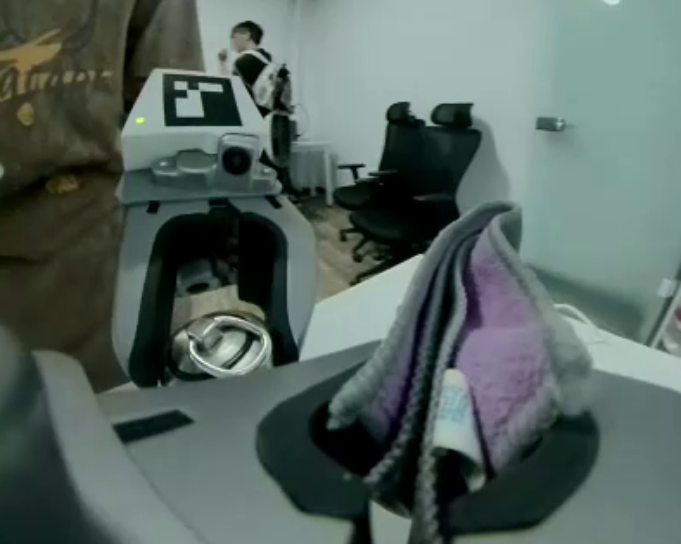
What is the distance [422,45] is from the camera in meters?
1.416

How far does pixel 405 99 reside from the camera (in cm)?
177.1

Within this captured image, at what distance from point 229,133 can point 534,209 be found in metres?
1.613

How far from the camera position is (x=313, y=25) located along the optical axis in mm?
2428

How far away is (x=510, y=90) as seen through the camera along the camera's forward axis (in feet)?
3.407

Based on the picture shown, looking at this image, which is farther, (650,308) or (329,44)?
(329,44)

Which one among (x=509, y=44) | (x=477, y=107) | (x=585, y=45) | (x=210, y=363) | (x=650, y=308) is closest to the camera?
(x=210, y=363)

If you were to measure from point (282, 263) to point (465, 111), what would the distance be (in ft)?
5.459

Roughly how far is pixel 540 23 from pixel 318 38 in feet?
8.674

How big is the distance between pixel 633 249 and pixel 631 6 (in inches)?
47.27

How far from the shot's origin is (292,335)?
0.128 metres

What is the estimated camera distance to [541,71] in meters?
0.815

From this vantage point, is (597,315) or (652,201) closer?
(652,201)

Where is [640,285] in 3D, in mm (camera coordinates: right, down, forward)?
(1410, 173, 754)

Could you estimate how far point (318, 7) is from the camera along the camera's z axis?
2.239m

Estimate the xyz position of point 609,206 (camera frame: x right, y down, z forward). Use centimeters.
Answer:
(127.1, -25.6, 79.4)

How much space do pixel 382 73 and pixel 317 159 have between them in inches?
55.23

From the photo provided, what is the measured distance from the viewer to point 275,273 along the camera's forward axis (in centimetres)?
14.8

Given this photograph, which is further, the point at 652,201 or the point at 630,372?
the point at 652,201

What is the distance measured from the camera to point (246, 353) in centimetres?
11.5

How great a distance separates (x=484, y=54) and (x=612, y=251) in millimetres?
1417

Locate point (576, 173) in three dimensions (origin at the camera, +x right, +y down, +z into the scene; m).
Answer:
(1.172, -0.460, 0.893)

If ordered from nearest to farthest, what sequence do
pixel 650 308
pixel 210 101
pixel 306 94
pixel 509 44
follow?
1. pixel 210 101
2. pixel 650 308
3. pixel 509 44
4. pixel 306 94
